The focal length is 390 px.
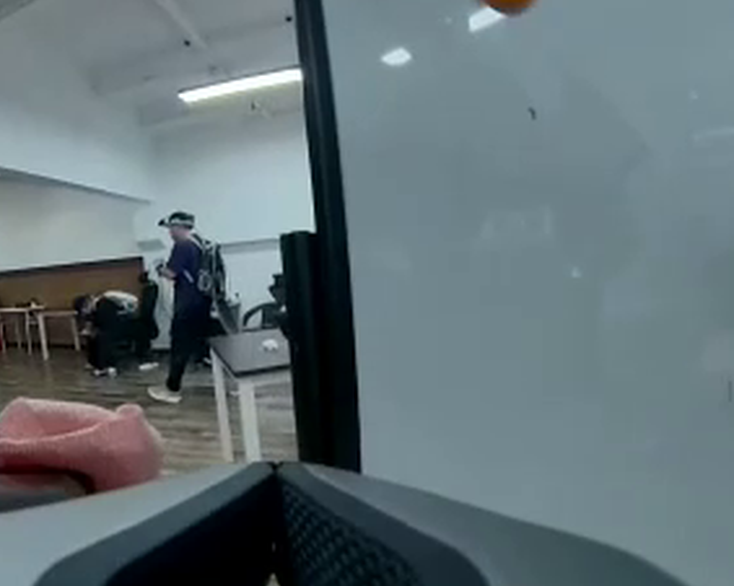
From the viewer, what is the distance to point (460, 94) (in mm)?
196

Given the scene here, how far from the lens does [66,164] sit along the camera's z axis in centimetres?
307.8

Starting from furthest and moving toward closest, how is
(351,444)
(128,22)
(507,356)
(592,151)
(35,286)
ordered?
(35,286)
(128,22)
(351,444)
(507,356)
(592,151)

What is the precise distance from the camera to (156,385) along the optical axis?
11.748ft

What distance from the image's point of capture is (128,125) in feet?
12.986

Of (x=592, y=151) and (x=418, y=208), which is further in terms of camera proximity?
(x=418, y=208)

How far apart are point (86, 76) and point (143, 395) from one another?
3.518m

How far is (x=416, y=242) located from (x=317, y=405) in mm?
117

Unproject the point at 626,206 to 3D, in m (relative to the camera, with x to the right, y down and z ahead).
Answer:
(0.124, -0.039, 0.175)

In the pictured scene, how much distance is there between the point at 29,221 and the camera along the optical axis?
4170 millimetres

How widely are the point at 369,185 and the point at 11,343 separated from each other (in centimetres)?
682.5

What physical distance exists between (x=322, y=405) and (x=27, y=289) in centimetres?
640.2

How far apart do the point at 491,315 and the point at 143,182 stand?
530.1 cm

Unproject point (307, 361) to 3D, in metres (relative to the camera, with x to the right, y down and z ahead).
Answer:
(-0.036, 0.043, 0.239)

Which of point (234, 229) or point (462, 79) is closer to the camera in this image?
point (462, 79)

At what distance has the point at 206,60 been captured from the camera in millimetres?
3548

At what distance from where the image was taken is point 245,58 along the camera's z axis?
3621 millimetres

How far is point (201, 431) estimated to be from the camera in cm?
271.4

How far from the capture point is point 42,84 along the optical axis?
2.606 m

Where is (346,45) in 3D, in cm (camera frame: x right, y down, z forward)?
(-0.7, -15.0, 21.3)

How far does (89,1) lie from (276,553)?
12.878ft

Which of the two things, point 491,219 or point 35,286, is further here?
point 35,286

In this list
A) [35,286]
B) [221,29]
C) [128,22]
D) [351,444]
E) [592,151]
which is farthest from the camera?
[35,286]
